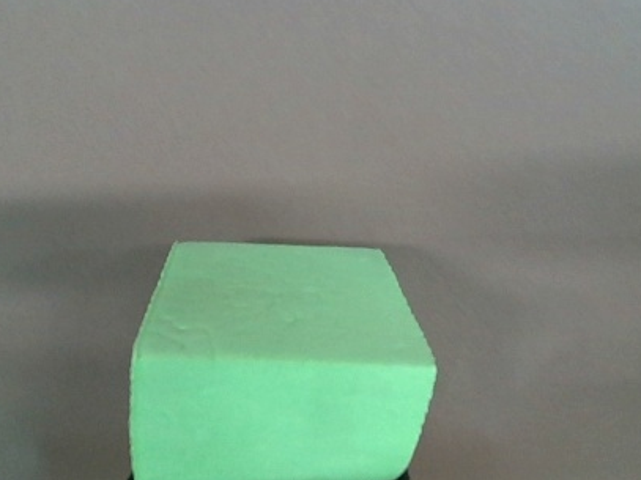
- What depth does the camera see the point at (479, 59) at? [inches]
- That's 6.6 inches.
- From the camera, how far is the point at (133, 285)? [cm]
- Maybe 19.2 centimetres.
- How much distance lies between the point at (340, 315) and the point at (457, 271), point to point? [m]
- Around 0.061 metres, point to point.
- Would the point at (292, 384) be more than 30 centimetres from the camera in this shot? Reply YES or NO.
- NO.
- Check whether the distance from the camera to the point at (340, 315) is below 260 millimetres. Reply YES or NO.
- YES.
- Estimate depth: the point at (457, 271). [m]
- 0.187 metres from the camera.
